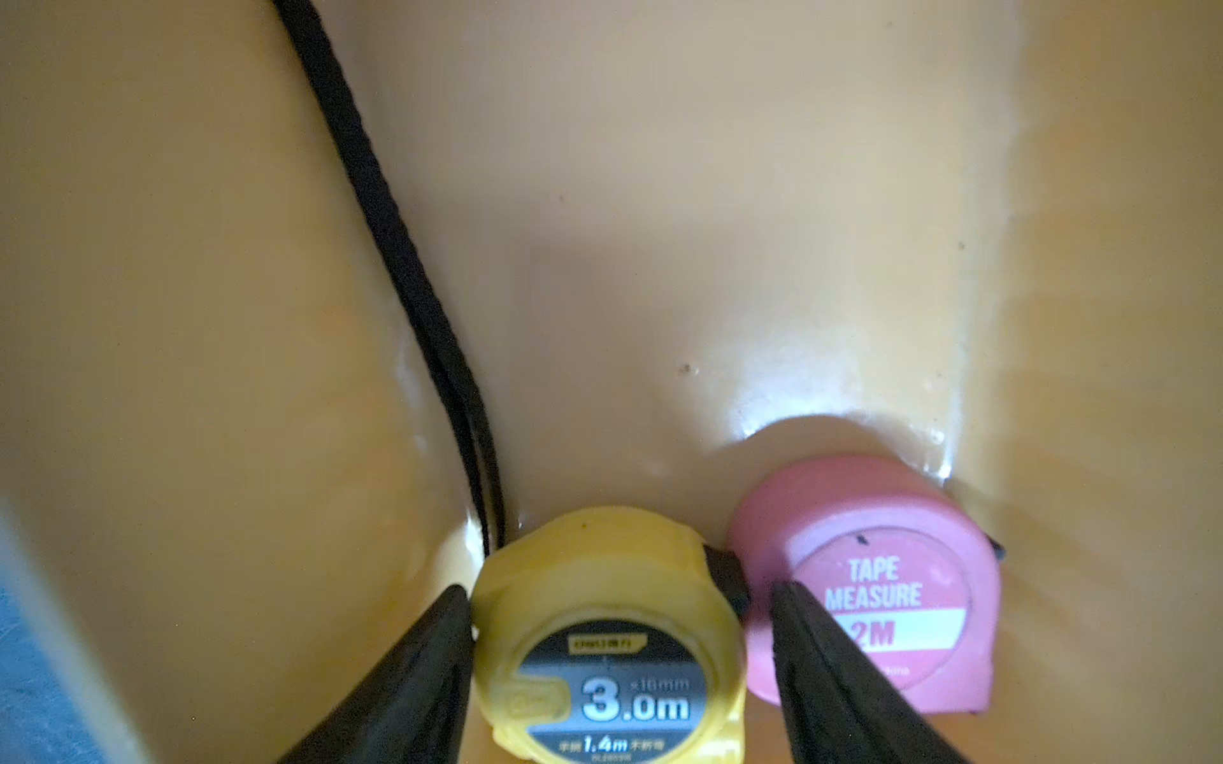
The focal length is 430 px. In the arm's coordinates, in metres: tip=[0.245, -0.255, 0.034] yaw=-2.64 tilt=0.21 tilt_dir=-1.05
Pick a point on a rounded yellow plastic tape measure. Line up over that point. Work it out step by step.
Rounded yellow plastic tape measure: pixel (609, 640)
Where the gripper would land: (618, 612)
Offset right in the picture ≈ -0.002 m
Offset up in the picture ≈ 0.003 m
Picture right, in the arm's axes = (cos(yaw), sin(yaw)) = (cos(-2.64), sin(-2.64)) = (-0.877, -0.481)
Picture up, in the arm's axes = (-sin(yaw), cos(yaw)) = (0.481, -0.877)
Move = offset right · picture right + offset up · picture up = -0.002 · (-0.877, -0.481) + 0.003 · (0.481, -0.877) = (0.003, -0.002) m
Target = tip + move = (0.245, -0.255) + (0.003, -0.002) = (0.248, -0.257) m
Length of the move = √(0.003² + (-0.002)²) = 0.004 m
Lined up to begin with (within 0.02 m)? 0.004 < 0.02, so yes
